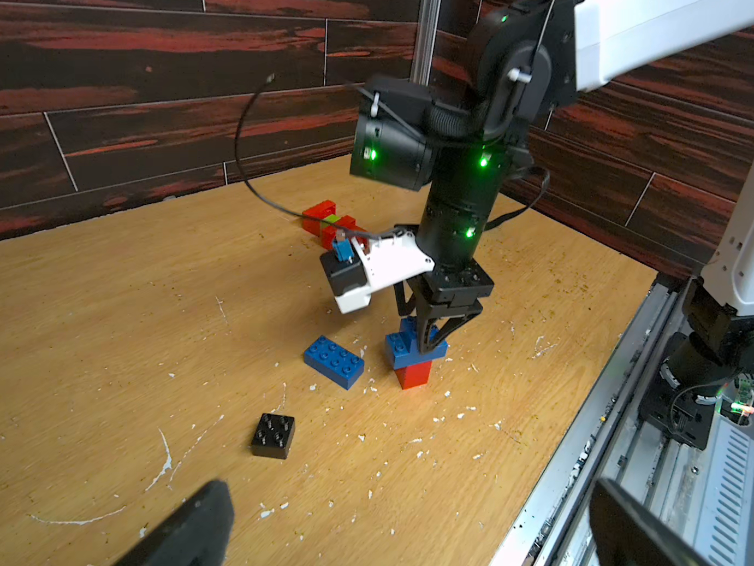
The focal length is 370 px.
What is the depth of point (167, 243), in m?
0.546
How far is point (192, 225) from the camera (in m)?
0.588
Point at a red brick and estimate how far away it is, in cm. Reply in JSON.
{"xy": [413, 374], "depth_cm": 41.2}
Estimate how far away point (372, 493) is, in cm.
33.7
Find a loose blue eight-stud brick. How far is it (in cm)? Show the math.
Location: (334, 361)
Edge pixels: (310, 346), (359, 377)
Span in pixels = sqrt((359 - 310)^2 + (377 - 346)^2) = 58 px
Real span: about 6.6 cm
Depth = focal length * real span / span in pixels = 370 * 6.6 / 58 = 42.1 cm
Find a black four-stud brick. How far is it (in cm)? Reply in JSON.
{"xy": [273, 437], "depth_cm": 33.9}
